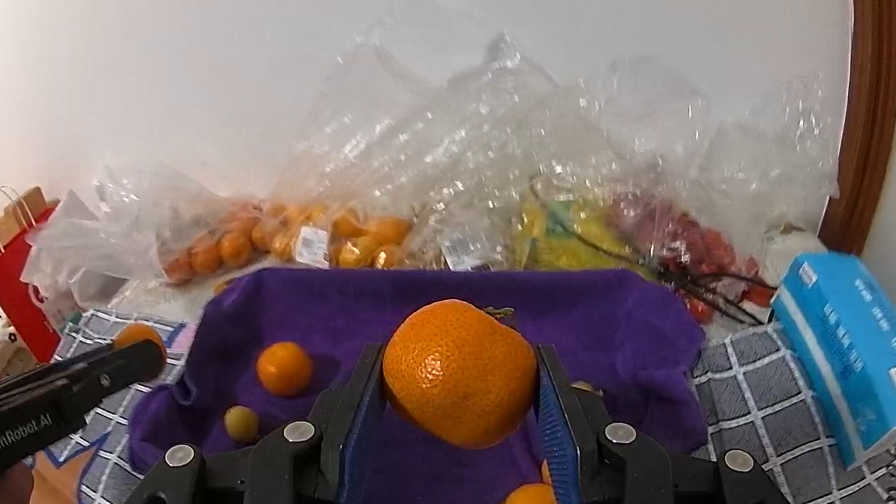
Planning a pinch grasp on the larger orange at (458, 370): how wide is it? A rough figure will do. 4 cm.
